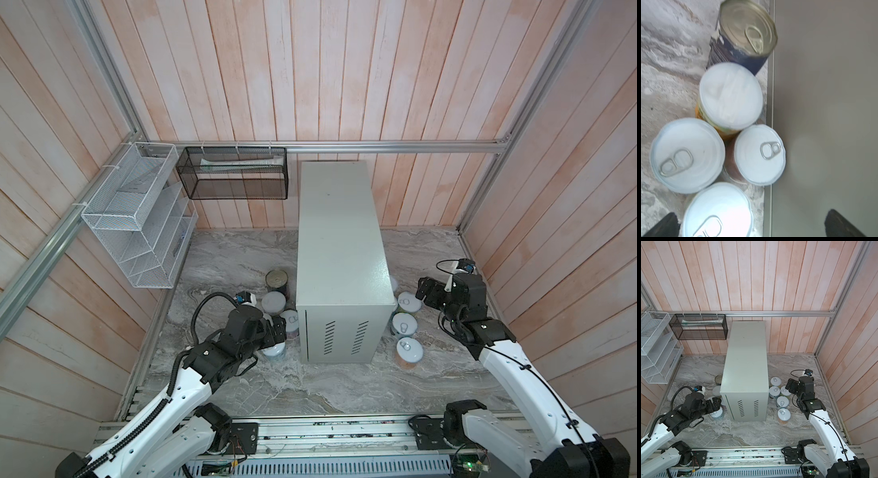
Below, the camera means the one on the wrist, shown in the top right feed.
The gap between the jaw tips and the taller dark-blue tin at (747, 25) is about 7.4 inches.
